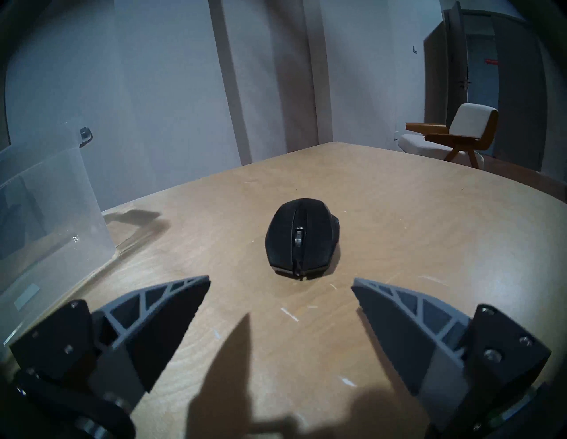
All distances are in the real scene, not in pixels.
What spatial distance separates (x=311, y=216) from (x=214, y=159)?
121.4 cm

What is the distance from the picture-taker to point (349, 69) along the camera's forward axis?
1.536 meters

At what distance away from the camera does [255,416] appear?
95mm

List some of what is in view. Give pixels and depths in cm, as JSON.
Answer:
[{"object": "mouse", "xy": [298, 235], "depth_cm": 17.9}]

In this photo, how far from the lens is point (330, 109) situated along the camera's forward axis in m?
1.595

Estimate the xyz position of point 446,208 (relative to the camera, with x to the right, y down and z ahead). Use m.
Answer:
(0.198, -0.013, 0.236)

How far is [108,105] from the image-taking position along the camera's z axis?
3.332 ft

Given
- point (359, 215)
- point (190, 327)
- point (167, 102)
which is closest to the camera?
point (190, 327)

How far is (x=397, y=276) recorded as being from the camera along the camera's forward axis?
0.163 meters

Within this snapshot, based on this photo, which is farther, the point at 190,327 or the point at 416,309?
the point at 190,327

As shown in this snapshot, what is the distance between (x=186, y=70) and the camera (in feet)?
3.354

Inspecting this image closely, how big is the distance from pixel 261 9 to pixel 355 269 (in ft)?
6.031

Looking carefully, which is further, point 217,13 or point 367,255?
point 217,13

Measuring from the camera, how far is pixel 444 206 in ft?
0.788

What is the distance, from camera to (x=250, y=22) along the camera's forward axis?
1253mm

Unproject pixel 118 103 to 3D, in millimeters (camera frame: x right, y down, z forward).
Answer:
(-902, -640, 1038)

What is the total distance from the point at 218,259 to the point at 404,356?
18.2cm

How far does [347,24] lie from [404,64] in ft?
4.452
